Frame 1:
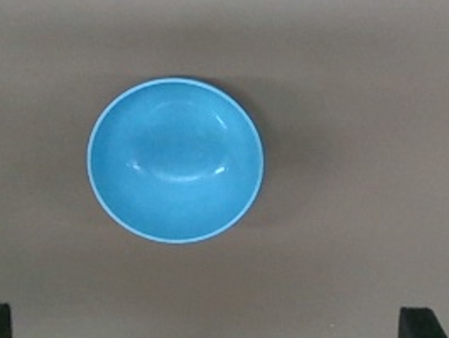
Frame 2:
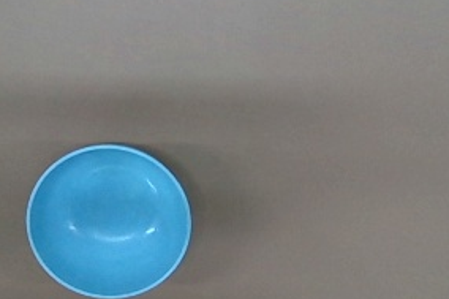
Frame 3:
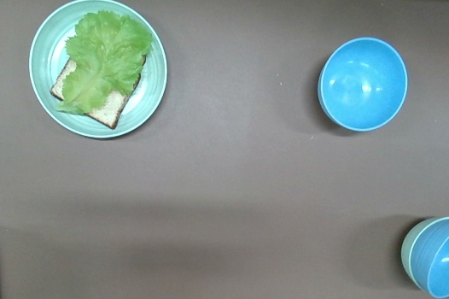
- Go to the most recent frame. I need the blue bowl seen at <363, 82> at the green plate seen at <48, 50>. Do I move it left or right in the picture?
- Left.
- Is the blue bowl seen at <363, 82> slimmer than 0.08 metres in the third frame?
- No.
